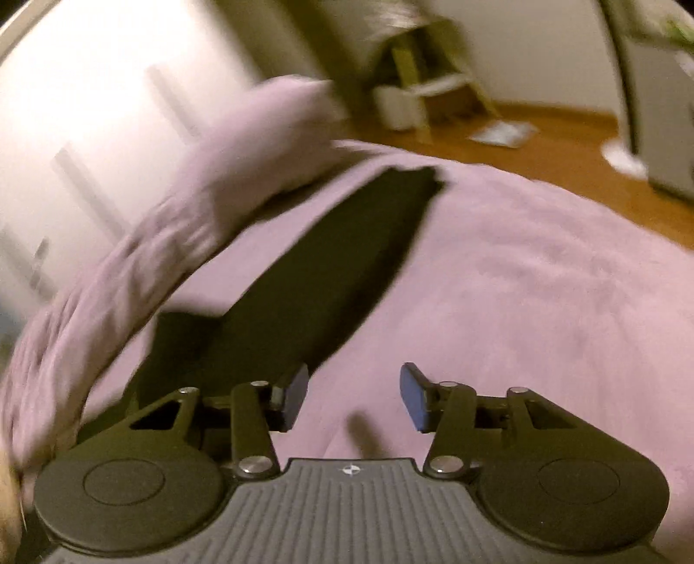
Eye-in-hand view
The spot at (465, 57) and the spot at (550, 64): which of them is farther from the lens? The spot at (465, 57)
Can you see the mauve bedsheet? Write 1 for yes and 0 for no. 1
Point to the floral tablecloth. Not in view
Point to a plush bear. Not found
Can you see a stool? Write 1 for yes and 0 for no. 1
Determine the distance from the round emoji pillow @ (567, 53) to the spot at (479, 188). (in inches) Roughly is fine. No round emoji pillow in view
